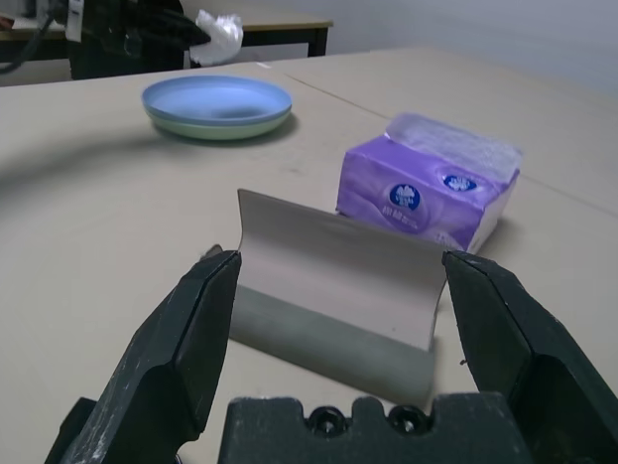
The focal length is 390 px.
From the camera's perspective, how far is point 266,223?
28.9 centimetres

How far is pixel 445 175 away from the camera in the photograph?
0.996 feet

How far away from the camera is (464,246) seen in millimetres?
293

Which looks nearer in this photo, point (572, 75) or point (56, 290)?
point (56, 290)

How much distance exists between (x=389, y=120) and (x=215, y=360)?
1.846 ft

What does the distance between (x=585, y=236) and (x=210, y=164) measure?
1.251ft

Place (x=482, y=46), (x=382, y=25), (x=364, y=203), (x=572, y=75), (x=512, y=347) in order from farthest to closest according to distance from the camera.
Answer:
(x=382, y=25) → (x=482, y=46) → (x=572, y=75) → (x=364, y=203) → (x=512, y=347)

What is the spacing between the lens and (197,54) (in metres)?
0.427

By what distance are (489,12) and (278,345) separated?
1.300 m

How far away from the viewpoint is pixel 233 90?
0.596m

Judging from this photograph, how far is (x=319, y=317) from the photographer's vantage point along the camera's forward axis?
0.730 ft

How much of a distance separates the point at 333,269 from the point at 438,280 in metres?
0.074

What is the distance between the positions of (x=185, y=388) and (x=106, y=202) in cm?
31.7

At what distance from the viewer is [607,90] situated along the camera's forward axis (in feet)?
3.172

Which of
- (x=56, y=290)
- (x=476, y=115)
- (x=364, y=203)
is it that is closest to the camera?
(x=56, y=290)

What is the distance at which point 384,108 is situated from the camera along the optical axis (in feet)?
2.133

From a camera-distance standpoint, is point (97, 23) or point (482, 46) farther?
point (482, 46)

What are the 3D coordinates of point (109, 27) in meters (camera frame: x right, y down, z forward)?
(-0.184, -0.189, 0.357)

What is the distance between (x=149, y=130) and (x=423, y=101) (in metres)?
0.469

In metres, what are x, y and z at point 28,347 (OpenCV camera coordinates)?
(-0.160, 0.066, 0.219)

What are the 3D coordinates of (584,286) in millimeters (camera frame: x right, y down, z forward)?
(217, 43, 312)

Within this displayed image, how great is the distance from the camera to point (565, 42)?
3.327ft

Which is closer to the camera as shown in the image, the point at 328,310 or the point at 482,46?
the point at 328,310
